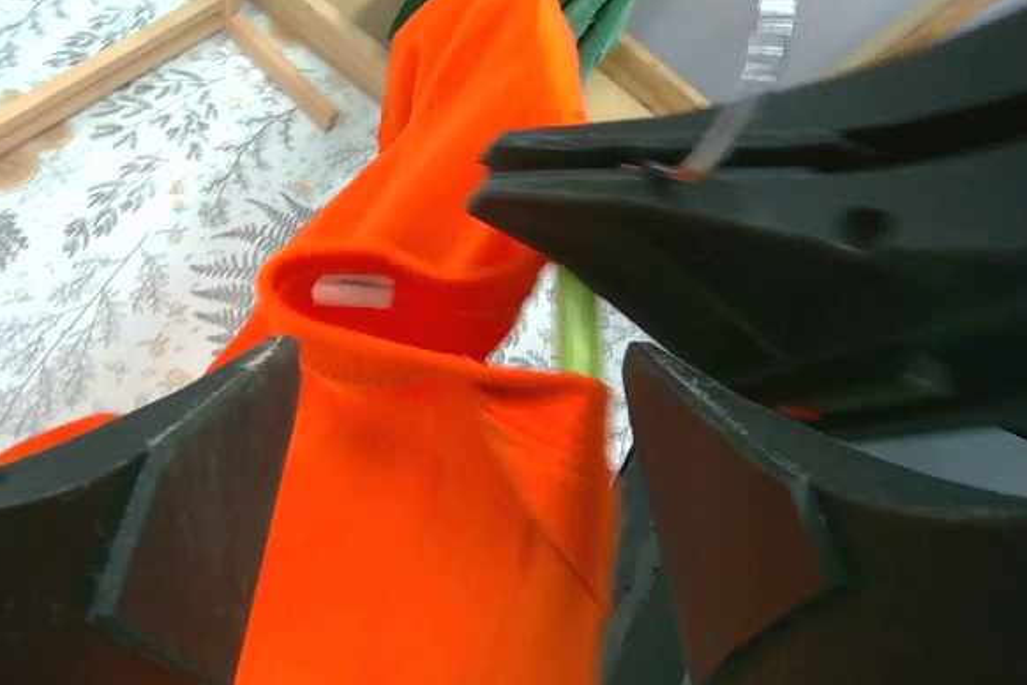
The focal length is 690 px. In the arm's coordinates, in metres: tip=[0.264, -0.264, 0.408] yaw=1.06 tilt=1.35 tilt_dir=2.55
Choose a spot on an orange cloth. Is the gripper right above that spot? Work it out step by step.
Orange cloth: at (473, 569)
Where the gripper would land: (428, 383)
Gap right in the picture ≈ 0.017 m
Gap up in the picture ≈ -0.041 m
Picture right, in the arm's axes = (cos(yaw), sin(yaw)) = (cos(1.06), sin(1.06)) = (0.489, 0.872)
Picture up, in the arm's axes = (-sin(yaw), cos(yaw)) = (-0.872, 0.489)
Move = gap right * picture right + gap up * picture up = 0.017 * (0.489, 0.872) + (-0.041) * (-0.872, 0.489) = (0.044, -0.005) m
Goal = tip + move = (0.264, -0.264) + (0.044, -0.005) = (0.308, -0.269) m
Length of the move = sqrt(0.044^2 + (-0.005)^2) = 0.044 m
Lined up (within 0.02 m)? 0.044 >= 0.02, so no
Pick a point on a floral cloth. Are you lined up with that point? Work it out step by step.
Floral cloth: at (85, 269)
Where the gripper would land: (428, 383)
Gap right in the picture ≈ -0.149 m
Gap up in the picture ≈ 0.169 m
Picture right, in the arm's axes = (cos(yaw), sin(yaw)) = (cos(1.06), sin(1.06)) = (0.489, 0.872)
Picture up, in the arm's axes = (-sin(yaw), cos(yaw)) = (-0.872, 0.489)
Move = gap right * picture right + gap up * picture up = -0.149 * (0.489, 0.872) + 0.169 * (-0.872, 0.489) = (-0.220, -0.047) m
Goal = tip + move = (0.264, -0.264) + (-0.220, -0.047) = (0.044, -0.311) m
Length of the move = sqrt((-0.220)^2 + (-0.047)^2) = 0.225 m
Lined up (within 0.02 m)? 0.225 >= 0.02, so no
